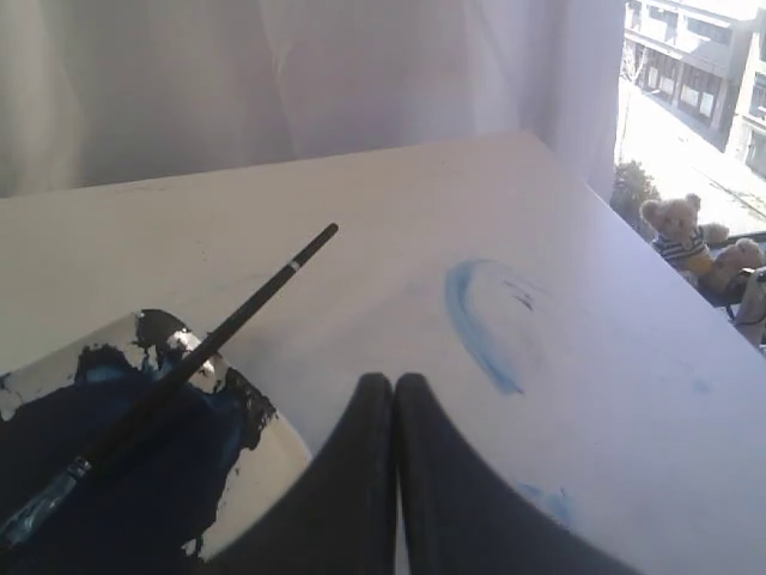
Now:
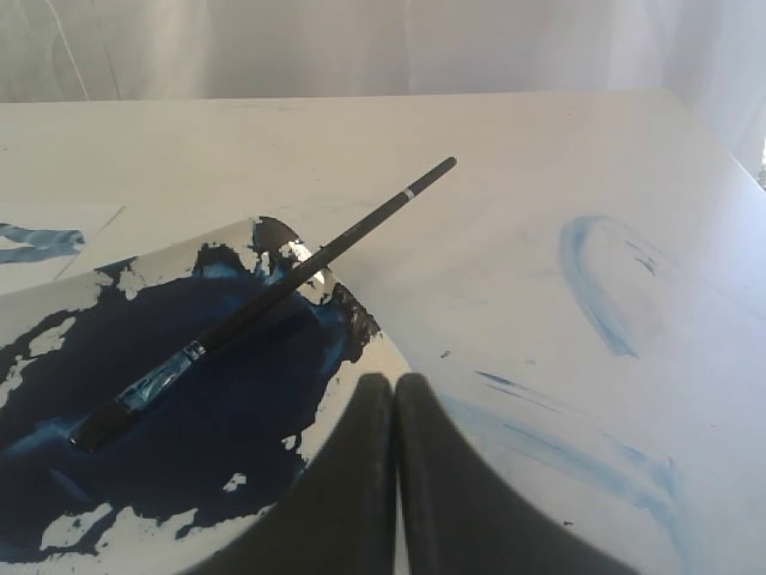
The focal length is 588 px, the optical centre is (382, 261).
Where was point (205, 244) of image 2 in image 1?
[86, 348]
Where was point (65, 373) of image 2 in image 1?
out of view
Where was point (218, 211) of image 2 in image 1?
[100, 307]
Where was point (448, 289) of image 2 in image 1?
[343, 354]
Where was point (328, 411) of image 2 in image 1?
[229, 506]
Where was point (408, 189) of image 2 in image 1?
[294, 261]
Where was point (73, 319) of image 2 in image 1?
out of view
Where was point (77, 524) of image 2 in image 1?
out of view
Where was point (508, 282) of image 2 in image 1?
[399, 337]
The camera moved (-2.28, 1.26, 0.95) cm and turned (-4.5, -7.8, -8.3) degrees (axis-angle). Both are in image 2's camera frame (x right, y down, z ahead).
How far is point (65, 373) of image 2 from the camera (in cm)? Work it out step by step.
Same point in image 1: out of view, so can't triangulate
Depth by eye ≈ 34.8 cm
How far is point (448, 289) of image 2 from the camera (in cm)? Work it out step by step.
Same point in image 1: (343, 354)
Lens distortion: small
With the camera's turn undone = (343, 354) rotated by (4.5, 7.8, 8.3) degrees = (413, 306)
Parallax in x = 413 - 448 = -35 px
Pixels from centre = 413 - 382 = 31 px
Depth = (focal length · move right - pixels from centre · move ahead) / parallax = (588 · (-2.28) - 31 · 0.95) / (-35) = (-1340.64 - 29.45) / (-35) = -1370.09 / (-35) = 39.1 cm
